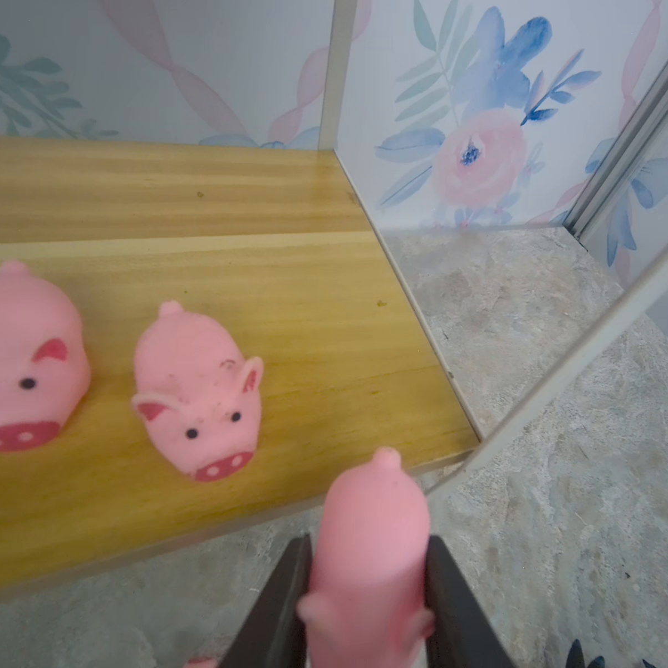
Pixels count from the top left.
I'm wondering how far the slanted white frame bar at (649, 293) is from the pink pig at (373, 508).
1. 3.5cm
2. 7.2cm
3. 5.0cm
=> 2
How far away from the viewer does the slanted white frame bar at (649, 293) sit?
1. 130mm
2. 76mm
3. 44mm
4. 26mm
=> 2
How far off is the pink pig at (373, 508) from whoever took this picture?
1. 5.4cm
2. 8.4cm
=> 2
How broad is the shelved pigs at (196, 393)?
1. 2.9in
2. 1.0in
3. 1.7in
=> 3
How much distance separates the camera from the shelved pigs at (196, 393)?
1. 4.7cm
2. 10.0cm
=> 2
